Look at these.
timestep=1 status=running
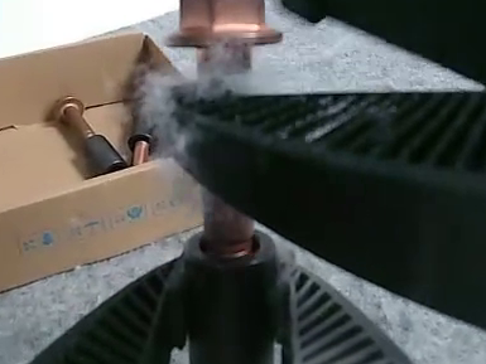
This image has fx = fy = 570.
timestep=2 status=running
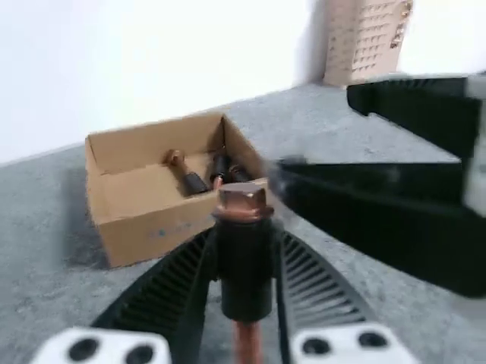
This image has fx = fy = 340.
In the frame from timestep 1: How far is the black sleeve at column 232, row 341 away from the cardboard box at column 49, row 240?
18.5 centimeters
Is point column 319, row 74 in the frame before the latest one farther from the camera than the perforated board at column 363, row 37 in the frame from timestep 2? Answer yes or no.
no
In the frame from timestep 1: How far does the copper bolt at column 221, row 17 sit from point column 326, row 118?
3.5 centimeters
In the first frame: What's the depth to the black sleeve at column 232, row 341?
12.4 centimeters
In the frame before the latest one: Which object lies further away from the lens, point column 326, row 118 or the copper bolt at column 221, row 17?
the copper bolt at column 221, row 17
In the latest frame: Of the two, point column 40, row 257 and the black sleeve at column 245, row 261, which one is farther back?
point column 40, row 257
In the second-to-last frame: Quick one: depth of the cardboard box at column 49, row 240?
28.3 centimeters
